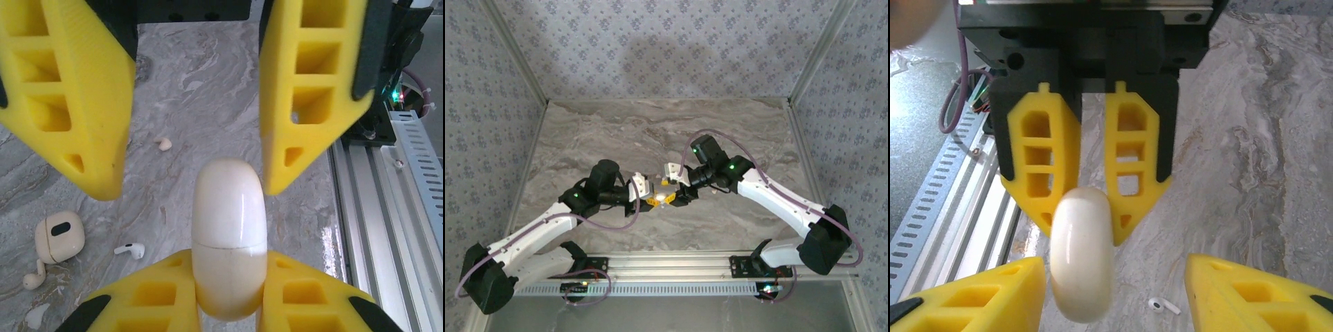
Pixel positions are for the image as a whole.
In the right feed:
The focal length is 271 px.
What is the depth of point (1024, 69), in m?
0.093
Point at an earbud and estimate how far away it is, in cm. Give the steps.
Position in the image: (1163, 305)
Edges: (1147, 303), (1177, 307)
Apparent span = sqrt((1177 - 1147)**2 + (307 - 303)**2) = 30 px
Physical span ~ 2.9 cm
Distance from the camera = focal length * physical span / apparent span = 271 * 2.9 / 30 = 26.2 cm
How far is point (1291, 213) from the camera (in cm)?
31.9
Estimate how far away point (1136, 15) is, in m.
0.090
